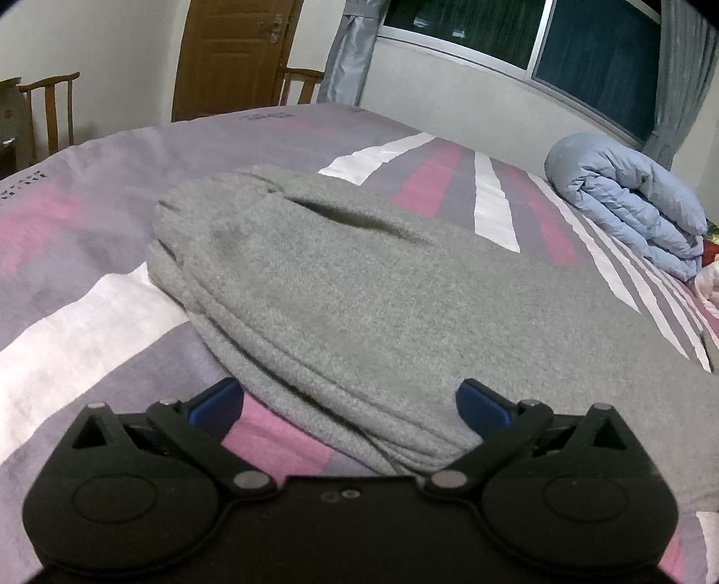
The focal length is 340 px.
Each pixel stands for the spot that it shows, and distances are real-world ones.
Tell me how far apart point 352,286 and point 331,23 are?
182.3cm

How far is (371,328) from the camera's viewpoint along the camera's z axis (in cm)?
15.9

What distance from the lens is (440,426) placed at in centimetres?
12.3

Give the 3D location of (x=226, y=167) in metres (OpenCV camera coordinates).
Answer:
(-0.141, -0.159, 0.333)

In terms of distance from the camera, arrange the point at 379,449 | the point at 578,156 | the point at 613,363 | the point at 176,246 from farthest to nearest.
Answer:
the point at 578,156
the point at 613,363
the point at 176,246
the point at 379,449

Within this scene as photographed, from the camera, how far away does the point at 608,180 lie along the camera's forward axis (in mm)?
650

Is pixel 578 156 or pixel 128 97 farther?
pixel 128 97

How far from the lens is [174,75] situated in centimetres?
155.2

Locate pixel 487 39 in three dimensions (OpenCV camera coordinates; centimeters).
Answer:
(68.5, -136.7, 118.3)

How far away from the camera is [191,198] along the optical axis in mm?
175

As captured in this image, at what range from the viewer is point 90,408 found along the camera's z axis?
75mm

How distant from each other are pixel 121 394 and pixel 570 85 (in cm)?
201.2

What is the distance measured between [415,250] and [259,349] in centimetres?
12.4

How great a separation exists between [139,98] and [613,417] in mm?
2379

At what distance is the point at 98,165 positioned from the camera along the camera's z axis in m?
0.272

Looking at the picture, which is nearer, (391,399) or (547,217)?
(391,399)

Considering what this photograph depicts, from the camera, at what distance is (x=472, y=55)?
4.093 ft
